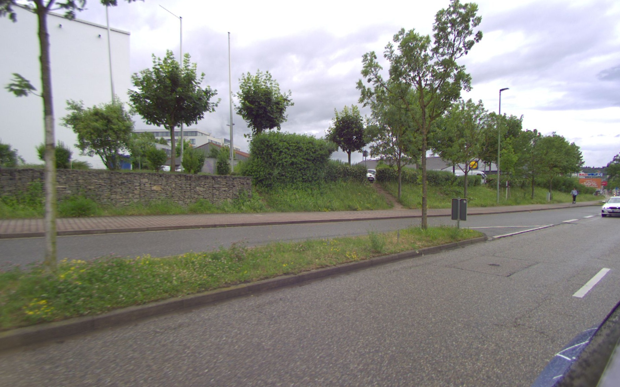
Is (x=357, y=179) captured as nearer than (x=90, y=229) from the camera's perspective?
No

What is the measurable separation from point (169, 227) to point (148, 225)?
0.55m

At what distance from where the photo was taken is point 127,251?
6454 mm

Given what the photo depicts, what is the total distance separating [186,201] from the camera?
13.6 m

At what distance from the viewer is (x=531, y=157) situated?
141 ft

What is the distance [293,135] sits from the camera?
1772 centimetres

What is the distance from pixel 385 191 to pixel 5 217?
20.7 meters

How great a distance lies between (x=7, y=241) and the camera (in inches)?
264

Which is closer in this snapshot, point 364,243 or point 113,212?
point 364,243

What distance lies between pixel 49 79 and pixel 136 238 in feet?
14.6

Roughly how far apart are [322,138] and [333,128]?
14.0ft

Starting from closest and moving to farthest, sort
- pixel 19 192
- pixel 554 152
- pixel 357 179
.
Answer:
pixel 19 192 → pixel 357 179 → pixel 554 152

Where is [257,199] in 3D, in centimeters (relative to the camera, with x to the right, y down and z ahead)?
(-253, 25, 1570)

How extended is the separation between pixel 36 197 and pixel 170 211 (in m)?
4.10

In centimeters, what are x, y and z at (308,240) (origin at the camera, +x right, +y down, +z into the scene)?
(-5, 105, 769)

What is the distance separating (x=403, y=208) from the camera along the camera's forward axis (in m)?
21.0

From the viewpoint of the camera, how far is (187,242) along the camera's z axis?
7631mm

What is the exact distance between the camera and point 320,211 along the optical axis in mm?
16180

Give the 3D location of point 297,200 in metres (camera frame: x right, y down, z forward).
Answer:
(-0.64, 0.36, 16.63)

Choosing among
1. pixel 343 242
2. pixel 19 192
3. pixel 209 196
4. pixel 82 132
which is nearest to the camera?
pixel 343 242

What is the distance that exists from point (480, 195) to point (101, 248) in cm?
3425

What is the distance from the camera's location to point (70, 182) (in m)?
11.2

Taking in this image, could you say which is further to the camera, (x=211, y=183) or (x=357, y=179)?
(x=357, y=179)
